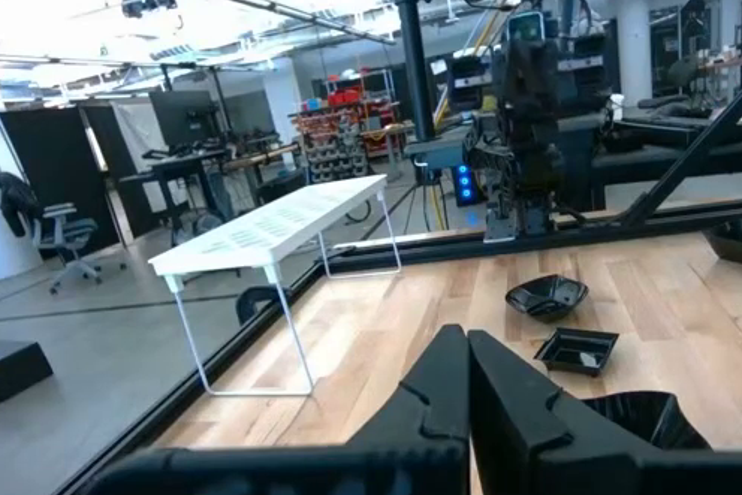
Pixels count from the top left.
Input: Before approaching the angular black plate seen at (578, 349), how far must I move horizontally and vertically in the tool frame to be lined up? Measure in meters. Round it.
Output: right: 0.12 meters / down: 0.16 meters
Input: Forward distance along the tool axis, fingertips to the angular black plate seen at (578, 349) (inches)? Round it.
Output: 11 inches
